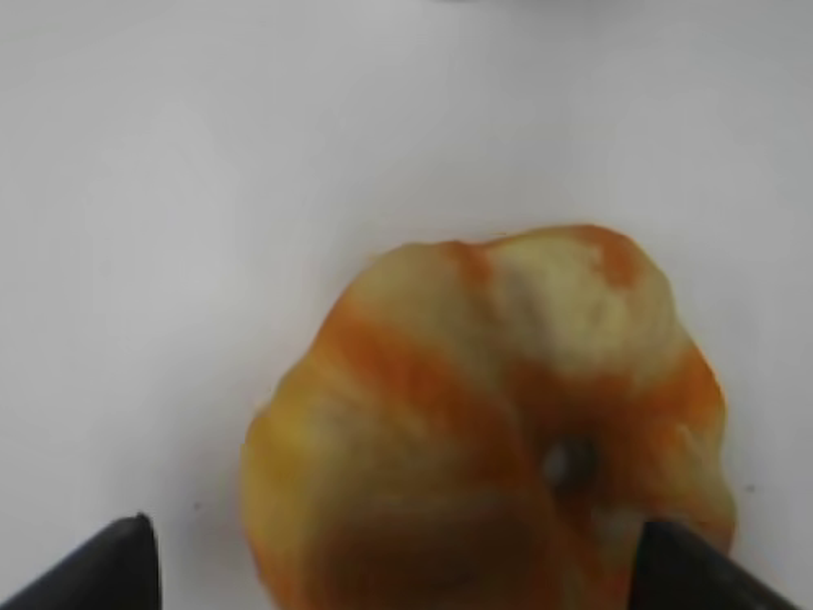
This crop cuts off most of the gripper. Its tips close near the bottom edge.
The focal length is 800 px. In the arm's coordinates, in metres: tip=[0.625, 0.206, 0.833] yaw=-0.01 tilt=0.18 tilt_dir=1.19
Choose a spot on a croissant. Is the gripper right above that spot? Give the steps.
Croissant: at (490, 480)
Where the gripper would land: (388, 548)
Error right in the image ≈ 0.018 m
Error up in the image ≈ 0.010 m
Image right, in the arm's axes = (cos(yaw), sin(yaw)) = (cos(-0.01), sin(-0.01)) = (1.000, -0.010)
Image up, in the arm's axes = (-sin(yaw), cos(yaw)) = (0.010, 1.000)
Move = error right · image right + error up · image up = 0.018 · (1.000, -0.010) + 0.010 · (0.010, 1.000) = (0.018, 0.010) m
Goal = tip + move = (0.625, 0.206) + (0.018, 0.010) = (0.643, 0.216) m
Length of the move = √(0.018² + 0.010²) = 0.021 m
Lined up (within 0.02 m)? 0.021 ≥ 0.02, so no
